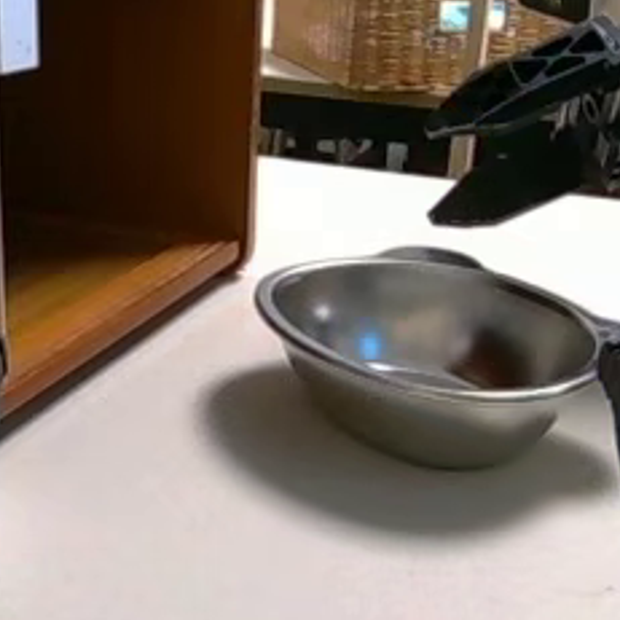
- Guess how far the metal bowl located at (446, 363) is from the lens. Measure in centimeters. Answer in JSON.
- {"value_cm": 45}
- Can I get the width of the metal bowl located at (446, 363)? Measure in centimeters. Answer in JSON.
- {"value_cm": 13}
